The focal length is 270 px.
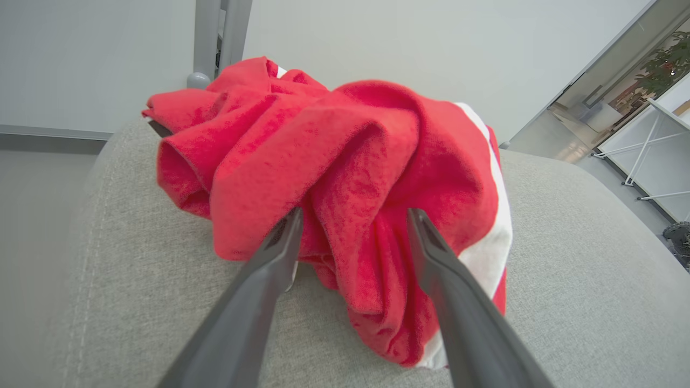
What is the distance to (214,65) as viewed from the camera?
19.06 inches

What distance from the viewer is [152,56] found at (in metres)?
0.439

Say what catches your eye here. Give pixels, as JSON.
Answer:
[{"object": "clothing", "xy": [345, 140]}]

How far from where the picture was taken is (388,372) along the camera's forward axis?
15.6 cm

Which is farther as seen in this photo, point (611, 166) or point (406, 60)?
point (611, 166)

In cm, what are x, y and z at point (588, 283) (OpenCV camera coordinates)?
(27.6, 8.0, 29.0)

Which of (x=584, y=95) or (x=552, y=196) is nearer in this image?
(x=552, y=196)

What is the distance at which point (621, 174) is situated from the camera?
7.853 feet

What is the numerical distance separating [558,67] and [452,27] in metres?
0.399

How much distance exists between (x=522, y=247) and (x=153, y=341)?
326 millimetres

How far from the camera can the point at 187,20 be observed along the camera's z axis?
0.418 meters

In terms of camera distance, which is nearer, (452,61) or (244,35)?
(244,35)

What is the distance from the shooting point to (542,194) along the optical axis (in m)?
0.375

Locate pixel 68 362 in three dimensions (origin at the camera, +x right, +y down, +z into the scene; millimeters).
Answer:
(-123, 66, 107)

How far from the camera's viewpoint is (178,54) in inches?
17.74

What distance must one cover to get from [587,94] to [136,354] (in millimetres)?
4332

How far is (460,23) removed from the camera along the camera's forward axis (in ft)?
1.821

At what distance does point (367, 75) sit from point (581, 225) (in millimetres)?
489
